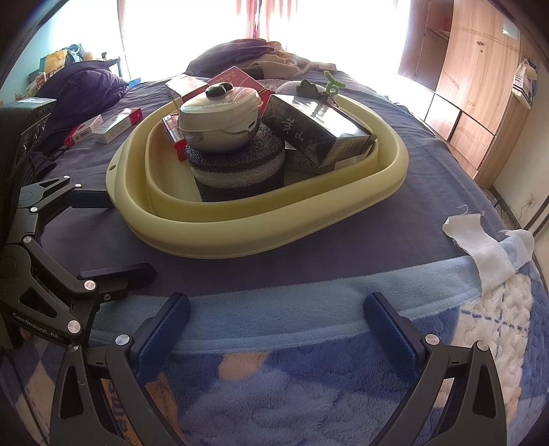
**At what distance from the camera does pixel (396, 78) appear?**
~48.2 inches.

**At what distance from the camera does pixel (175, 252) appear?**
~4.3 inches.

**At what distance from the camera does pixel (218, 165) appear?**
~4.7 inches.

**At what distance from the camera does pixel (425, 239) appear?**
~5.5 inches.

**At what distance from the camera does pixel (202, 82) appear?**
~5.2 inches.

**At what distance from the camera does pixel (111, 279) appear?**
~3.7 inches.

**distance from camera to pixel (166, 68)?**
~38.8 inches.

